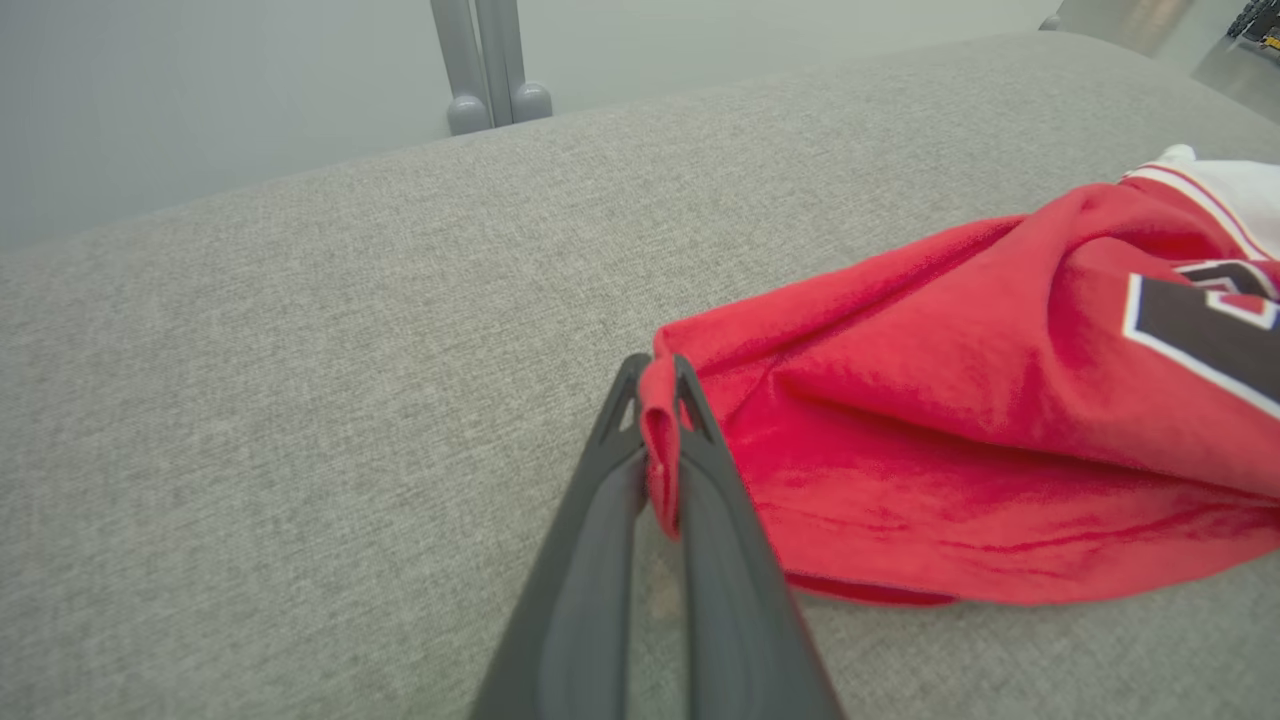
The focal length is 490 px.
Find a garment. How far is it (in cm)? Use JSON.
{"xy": [993, 396], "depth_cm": 11.3}
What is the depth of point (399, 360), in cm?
13.9
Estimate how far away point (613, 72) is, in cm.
52.9
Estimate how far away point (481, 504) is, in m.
0.116
